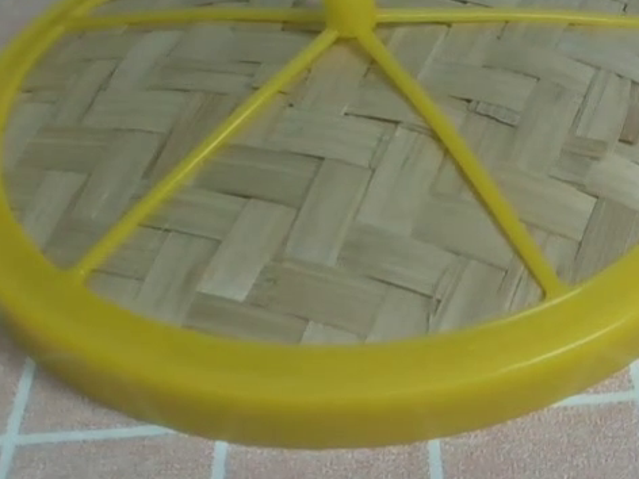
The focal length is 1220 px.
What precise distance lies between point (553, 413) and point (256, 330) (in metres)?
0.07

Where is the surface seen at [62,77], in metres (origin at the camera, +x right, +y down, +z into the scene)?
(-0.075, -0.047, 0.364)

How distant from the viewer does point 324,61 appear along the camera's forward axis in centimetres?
34.3

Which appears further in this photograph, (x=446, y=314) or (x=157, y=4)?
(x=157, y=4)

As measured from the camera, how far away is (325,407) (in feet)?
0.89

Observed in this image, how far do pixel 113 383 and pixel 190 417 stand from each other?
20 millimetres

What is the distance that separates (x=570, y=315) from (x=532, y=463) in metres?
0.04

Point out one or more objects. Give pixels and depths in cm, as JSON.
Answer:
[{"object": "lid", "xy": [351, 153], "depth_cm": 31.8}]

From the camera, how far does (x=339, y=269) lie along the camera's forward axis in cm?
29.4

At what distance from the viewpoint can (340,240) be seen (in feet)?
0.98

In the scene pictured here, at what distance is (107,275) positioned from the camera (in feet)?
0.99

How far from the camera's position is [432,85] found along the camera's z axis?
1.089ft

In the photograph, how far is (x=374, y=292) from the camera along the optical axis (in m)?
0.29

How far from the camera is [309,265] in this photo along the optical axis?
0.30 m

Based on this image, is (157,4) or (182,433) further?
(157,4)

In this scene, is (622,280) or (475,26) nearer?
(622,280)

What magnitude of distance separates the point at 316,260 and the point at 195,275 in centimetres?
2.9

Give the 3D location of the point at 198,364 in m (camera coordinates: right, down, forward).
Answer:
(-0.028, 0.029, 0.282)
